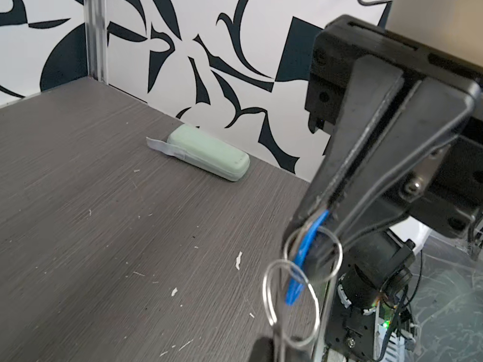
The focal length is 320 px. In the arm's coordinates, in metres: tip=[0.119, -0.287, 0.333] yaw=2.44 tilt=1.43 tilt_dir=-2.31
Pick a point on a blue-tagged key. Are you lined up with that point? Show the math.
Blue-tagged key: at (304, 249)
Where the gripper would land if it went straight down: (274, 359)
Offset right in the image ≈ 0.004 m
Offset up in the image ≈ 0.022 m
Image right, in the arm's axes = (cos(yaw), sin(yaw)) = (cos(2.44), sin(2.44)) = (-0.764, 0.645)
Image up, in the arm's axes = (-sin(yaw), cos(yaw)) = (-0.645, -0.764)
Move = offset right × image right + offset up × image up = 0.004 × (-0.764, 0.645) + 0.022 × (-0.645, -0.764) = (-0.017, -0.014) m
New position = tip + move = (0.119, -0.287) + (-0.017, -0.014) = (0.102, -0.301) m
Distance to move = √((-0.017)² + (-0.014)²) = 0.022 m
Lined up (within 0.02 m)? 0.022 ≥ 0.02, so no
